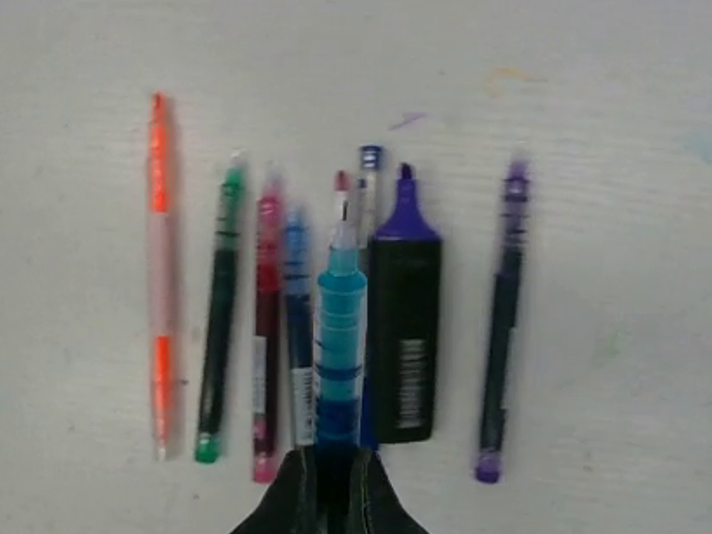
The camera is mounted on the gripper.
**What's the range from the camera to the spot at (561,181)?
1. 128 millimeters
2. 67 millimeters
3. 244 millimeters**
3.

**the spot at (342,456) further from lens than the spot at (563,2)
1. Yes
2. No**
2.

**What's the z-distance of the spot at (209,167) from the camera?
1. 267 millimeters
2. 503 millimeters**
1.

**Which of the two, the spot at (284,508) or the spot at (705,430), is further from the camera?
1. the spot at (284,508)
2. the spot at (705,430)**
2.

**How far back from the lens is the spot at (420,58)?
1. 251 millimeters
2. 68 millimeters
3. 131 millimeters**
1.

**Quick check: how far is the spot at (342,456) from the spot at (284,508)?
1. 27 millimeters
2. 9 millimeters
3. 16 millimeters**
1.

